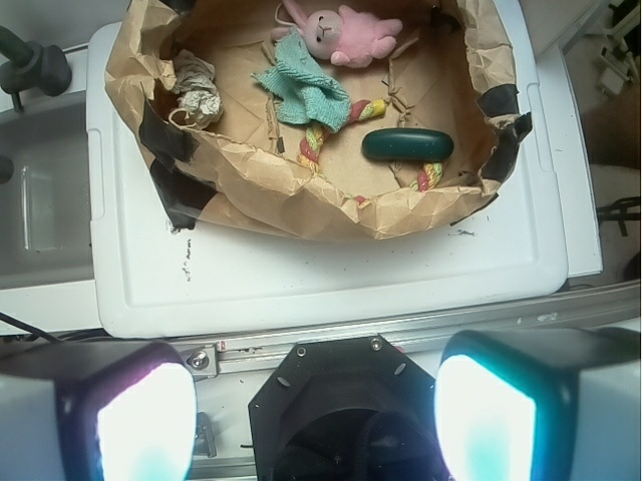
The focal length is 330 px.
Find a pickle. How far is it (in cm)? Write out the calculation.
Pixel: (407, 143)
Edges: (361, 144), (453, 145)
Size in pixels = √((453 - 361)² + (145 - 144)²) = 92 px
Real size ≈ 7.7 cm
Depth = focal length · real size / size in pixels = 330 · 7.7 / 92 = 27.6 cm
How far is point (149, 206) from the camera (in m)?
0.308
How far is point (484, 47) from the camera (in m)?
0.191
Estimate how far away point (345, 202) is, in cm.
17.5
